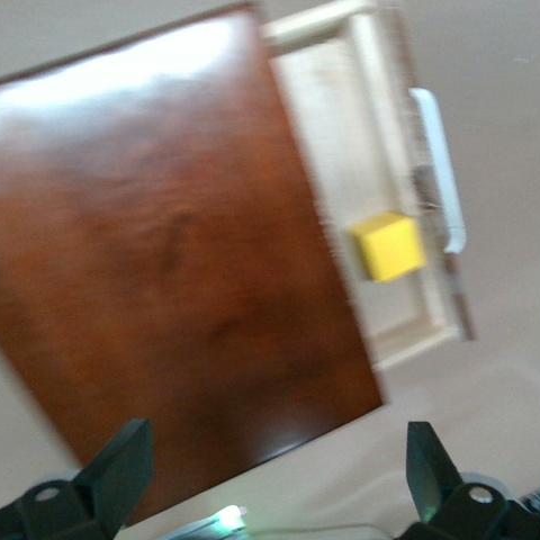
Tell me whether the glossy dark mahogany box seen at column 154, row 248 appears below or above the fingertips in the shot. above
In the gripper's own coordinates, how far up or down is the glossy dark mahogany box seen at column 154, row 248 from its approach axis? up by 6.8 centimeters
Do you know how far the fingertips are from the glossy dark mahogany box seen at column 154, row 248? 19.3 centimeters
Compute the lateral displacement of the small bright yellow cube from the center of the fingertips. right by 9.1 centimeters
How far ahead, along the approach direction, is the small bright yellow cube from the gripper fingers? 25.5 centimeters
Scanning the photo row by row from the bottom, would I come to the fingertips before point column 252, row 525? no
